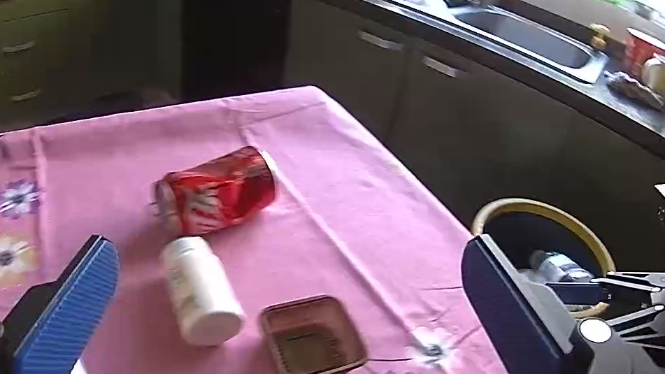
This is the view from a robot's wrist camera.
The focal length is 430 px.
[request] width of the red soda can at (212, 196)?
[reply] 2.5 inches.
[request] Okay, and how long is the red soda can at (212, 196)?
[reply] 4.4 inches.
